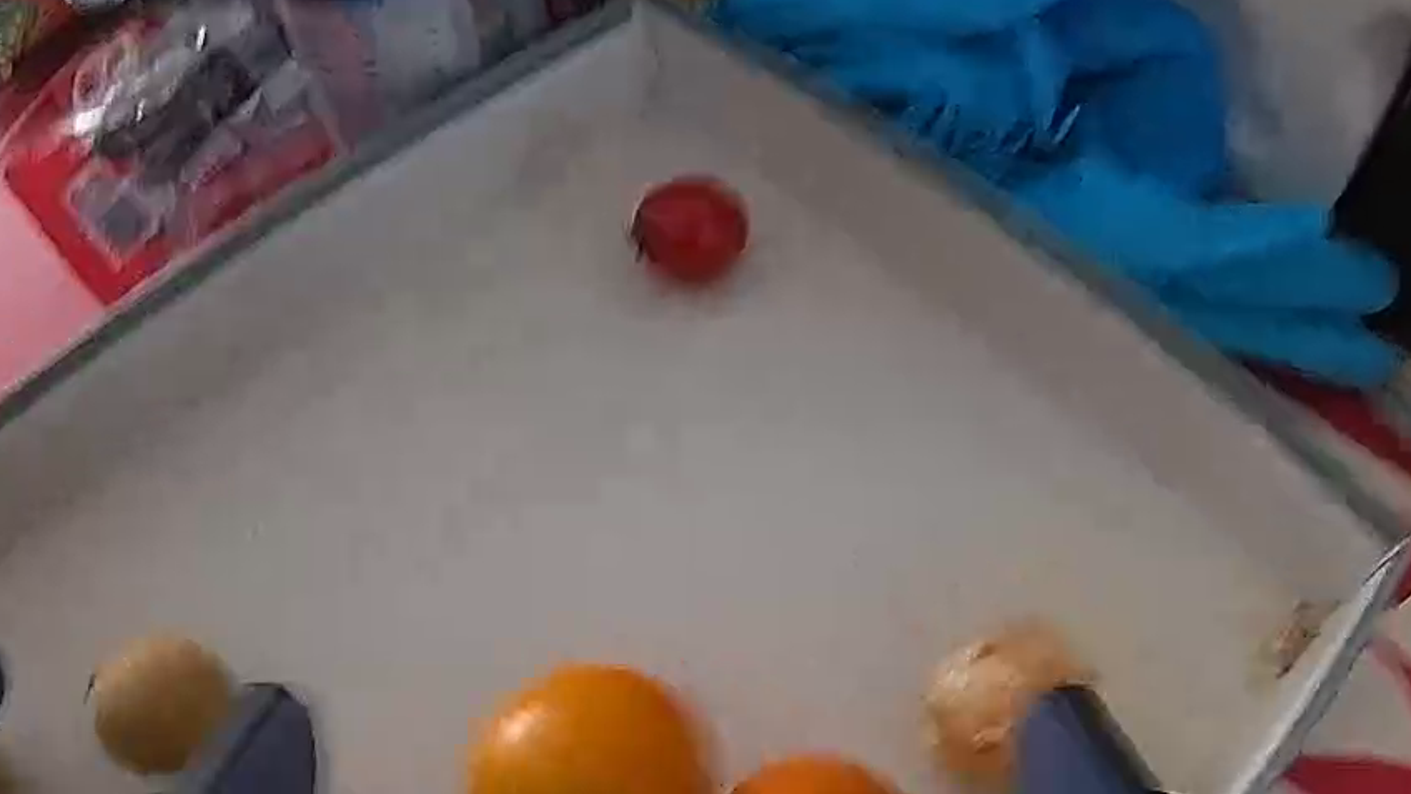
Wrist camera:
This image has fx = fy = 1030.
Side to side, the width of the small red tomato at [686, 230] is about 0.9 inches.
